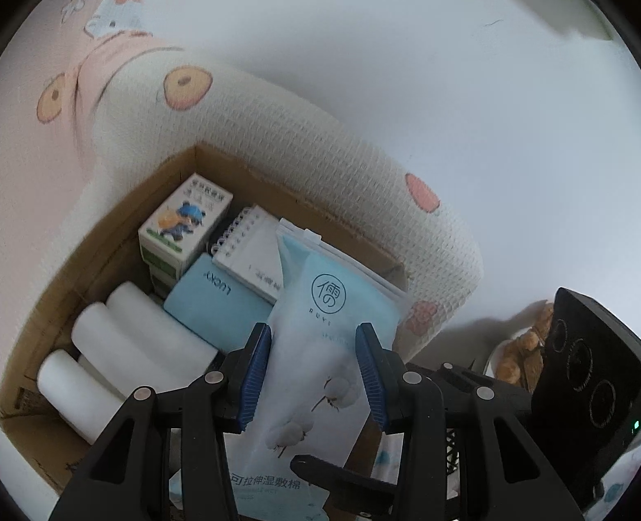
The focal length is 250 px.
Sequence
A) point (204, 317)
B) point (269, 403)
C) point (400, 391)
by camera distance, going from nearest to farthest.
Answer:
point (400, 391) < point (269, 403) < point (204, 317)

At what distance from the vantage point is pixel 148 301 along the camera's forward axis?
0.176 m

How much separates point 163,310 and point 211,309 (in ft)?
0.142

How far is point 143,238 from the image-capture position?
17.3cm

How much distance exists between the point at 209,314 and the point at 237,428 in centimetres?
14.6

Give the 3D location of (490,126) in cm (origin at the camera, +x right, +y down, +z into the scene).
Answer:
(21.7, -17.3, 23.5)

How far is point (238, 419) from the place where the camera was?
0.205ft

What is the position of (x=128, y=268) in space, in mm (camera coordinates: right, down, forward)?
(-181, 7, 188)

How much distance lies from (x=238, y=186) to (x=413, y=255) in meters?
0.199

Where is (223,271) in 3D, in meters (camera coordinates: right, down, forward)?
(-0.084, 0.009, 0.208)

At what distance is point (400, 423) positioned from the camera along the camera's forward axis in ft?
0.204

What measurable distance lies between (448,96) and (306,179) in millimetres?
206

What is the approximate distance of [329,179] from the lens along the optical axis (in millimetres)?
243

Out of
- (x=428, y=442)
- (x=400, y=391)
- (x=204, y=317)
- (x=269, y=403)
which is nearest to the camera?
(x=428, y=442)

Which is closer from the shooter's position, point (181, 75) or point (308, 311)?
point (308, 311)

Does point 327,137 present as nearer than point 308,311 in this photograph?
No

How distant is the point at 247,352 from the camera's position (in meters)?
0.090

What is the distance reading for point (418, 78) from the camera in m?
0.225

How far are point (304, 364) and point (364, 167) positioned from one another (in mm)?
199

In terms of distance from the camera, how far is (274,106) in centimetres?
21.6

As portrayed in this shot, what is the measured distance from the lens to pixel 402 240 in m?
0.255

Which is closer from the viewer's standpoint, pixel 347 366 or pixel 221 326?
pixel 347 366

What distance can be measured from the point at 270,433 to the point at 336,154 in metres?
0.234
